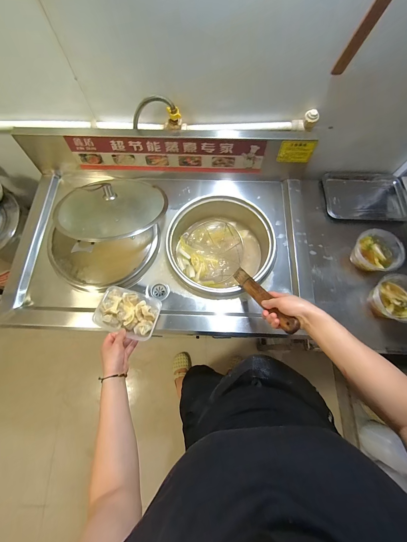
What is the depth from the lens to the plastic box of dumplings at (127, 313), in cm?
60.8
